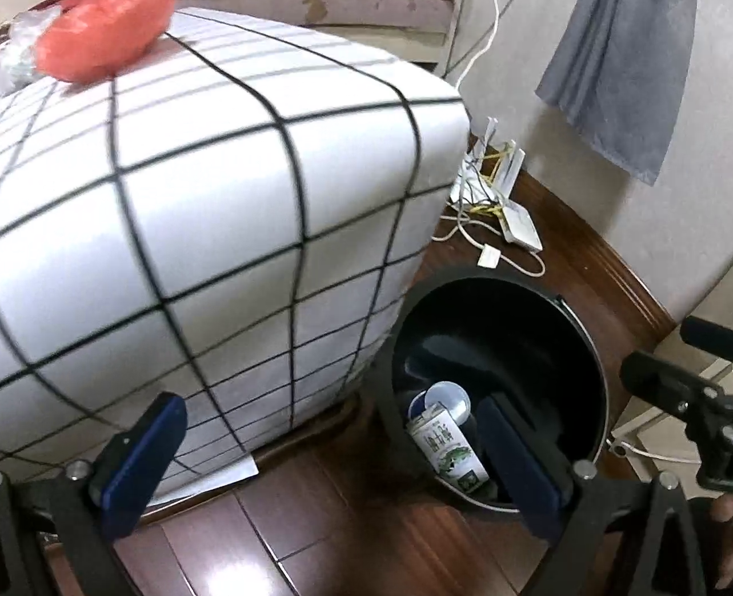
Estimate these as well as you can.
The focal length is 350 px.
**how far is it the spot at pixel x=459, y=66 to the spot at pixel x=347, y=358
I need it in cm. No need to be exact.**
99 cm

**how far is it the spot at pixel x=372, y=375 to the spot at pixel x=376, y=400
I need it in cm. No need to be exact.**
2 cm

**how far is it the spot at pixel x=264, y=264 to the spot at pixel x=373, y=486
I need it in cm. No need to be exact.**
41 cm

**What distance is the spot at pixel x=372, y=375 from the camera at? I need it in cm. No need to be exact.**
26 cm

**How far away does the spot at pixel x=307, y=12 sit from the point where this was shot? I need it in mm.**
522 mm

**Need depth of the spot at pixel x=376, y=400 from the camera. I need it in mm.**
249 mm

